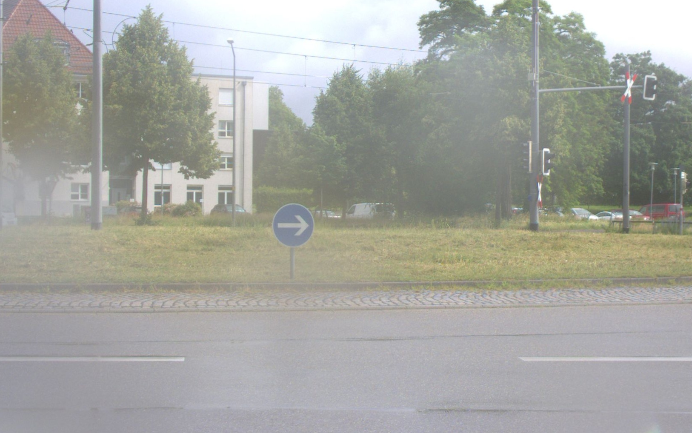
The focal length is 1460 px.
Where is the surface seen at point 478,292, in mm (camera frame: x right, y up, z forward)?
(1745, -994, 19116)

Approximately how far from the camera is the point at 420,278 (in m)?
19.9

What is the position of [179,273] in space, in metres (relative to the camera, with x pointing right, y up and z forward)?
(-2.25, -0.77, 19.77)

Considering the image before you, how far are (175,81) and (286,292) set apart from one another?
61.1 metres

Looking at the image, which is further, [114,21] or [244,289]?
[114,21]

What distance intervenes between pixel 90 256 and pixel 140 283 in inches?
189

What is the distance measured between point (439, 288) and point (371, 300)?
955 millimetres

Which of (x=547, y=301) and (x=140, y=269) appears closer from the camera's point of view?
(x=547, y=301)

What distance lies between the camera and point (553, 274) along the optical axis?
20.9 meters

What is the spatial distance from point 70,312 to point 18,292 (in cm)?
206

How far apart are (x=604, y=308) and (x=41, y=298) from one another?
6.97m

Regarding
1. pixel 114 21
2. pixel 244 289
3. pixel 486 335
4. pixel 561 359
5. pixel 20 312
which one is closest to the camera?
pixel 561 359

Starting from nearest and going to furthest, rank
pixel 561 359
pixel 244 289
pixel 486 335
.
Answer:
pixel 561 359 < pixel 486 335 < pixel 244 289

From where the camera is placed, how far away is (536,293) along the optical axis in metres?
19.4

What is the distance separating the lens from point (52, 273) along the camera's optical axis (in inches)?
772

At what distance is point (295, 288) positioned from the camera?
19447 millimetres

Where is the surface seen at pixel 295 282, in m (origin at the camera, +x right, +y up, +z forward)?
(-0.68, -0.88, 19.56)

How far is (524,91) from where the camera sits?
251 ft

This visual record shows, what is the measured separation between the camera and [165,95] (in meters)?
78.3

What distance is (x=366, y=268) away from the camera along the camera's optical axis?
21.8 m

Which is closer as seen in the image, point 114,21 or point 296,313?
point 296,313

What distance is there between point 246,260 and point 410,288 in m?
3.87

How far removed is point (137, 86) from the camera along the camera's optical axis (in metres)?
78.4
